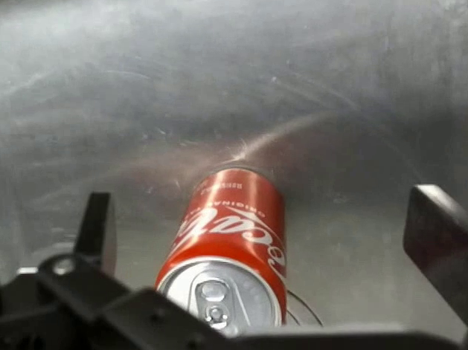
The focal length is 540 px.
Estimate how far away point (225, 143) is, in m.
0.313
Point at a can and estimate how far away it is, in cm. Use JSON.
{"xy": [221, 277], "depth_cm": 22.4}
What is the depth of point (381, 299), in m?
0.320
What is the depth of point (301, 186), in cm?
31.1
